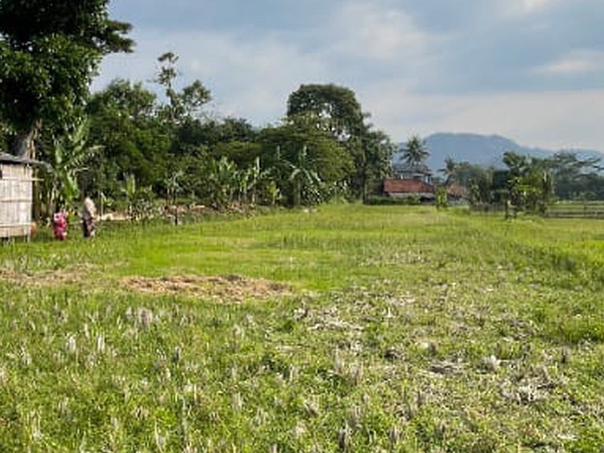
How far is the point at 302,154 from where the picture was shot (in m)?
56.0

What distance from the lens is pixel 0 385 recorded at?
525 centimetres

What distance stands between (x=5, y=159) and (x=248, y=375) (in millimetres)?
17687

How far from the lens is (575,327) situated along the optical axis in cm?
760

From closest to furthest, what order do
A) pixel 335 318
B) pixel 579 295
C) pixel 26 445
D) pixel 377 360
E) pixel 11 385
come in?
pixel 26 445, pixel 11 385, pixel 377 360, pixel 335 318, pixel 579 295

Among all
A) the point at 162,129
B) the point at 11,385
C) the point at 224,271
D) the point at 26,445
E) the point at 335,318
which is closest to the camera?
the point at 26,445

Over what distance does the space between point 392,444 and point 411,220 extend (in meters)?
32.9

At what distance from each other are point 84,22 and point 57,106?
3.11 metres

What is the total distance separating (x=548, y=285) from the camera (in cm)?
1154

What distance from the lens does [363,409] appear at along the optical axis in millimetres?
4800

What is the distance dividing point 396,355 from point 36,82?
1656 centimetres

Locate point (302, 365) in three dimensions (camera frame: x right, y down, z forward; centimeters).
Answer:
(-1, 137, 605)

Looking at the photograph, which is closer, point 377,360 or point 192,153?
point 377,360

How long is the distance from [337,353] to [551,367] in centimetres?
209

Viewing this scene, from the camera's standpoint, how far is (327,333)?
24.7ft

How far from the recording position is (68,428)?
14.5 feet

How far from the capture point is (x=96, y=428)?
14.4 ft

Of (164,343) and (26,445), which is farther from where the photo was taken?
(164,343)

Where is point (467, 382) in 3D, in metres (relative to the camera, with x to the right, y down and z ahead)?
(1.49, 1.43, 5.68)

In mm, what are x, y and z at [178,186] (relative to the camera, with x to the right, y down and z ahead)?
(-8260, -2527, 41498)

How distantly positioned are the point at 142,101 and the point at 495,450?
4497cm

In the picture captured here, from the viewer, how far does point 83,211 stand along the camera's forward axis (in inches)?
848

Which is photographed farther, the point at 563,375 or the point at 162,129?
the point at 162,129
